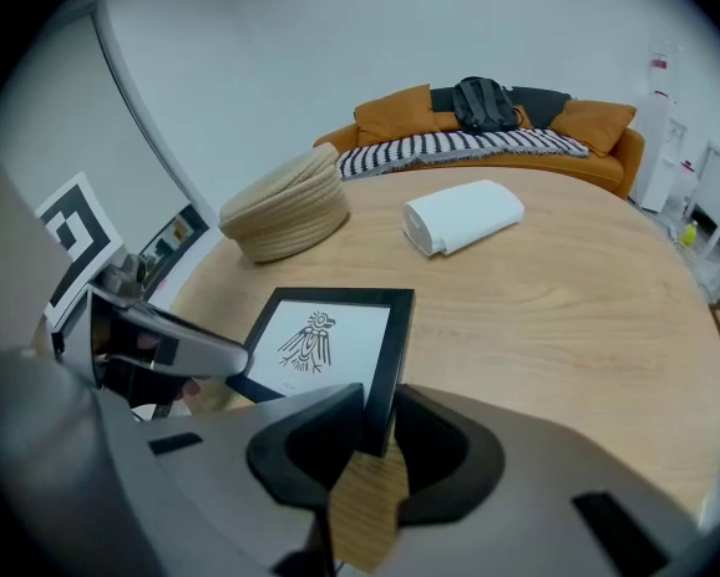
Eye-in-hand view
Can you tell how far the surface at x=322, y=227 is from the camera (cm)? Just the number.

24.6

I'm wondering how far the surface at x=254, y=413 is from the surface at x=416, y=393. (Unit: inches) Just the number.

3.1

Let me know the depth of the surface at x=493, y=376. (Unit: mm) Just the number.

93

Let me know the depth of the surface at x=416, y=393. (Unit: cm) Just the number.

8.9

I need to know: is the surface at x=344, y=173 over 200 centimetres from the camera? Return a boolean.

False

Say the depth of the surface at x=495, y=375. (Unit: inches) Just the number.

3.7

